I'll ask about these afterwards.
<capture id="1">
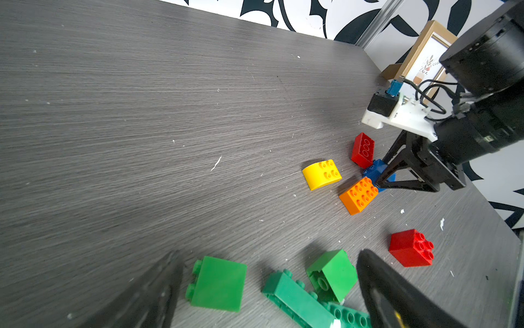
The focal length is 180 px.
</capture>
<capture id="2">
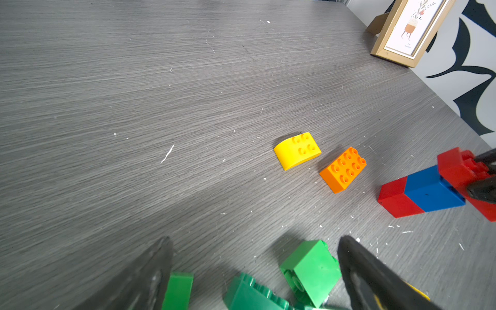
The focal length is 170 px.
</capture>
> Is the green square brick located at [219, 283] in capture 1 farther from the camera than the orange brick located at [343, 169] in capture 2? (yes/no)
no
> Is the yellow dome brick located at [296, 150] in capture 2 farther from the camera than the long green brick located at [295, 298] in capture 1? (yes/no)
yes
